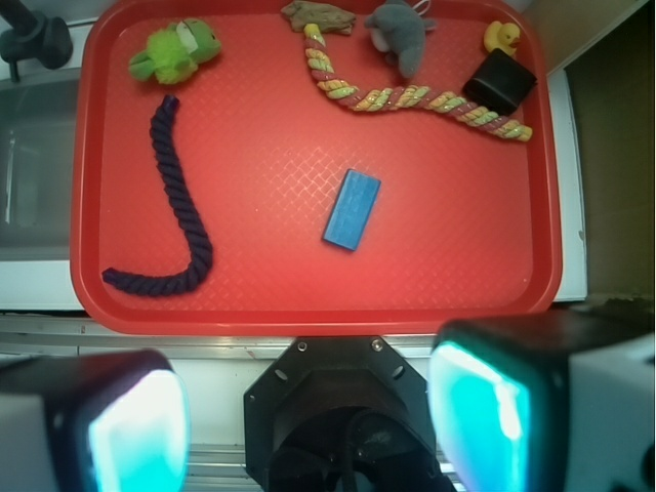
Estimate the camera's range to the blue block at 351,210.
27.1 cm
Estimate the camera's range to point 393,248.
28.2 cm
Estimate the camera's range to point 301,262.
27.9 cm
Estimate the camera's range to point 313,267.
27.9 cm
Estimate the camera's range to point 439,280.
28.1 cm
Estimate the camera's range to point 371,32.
27.9 cm
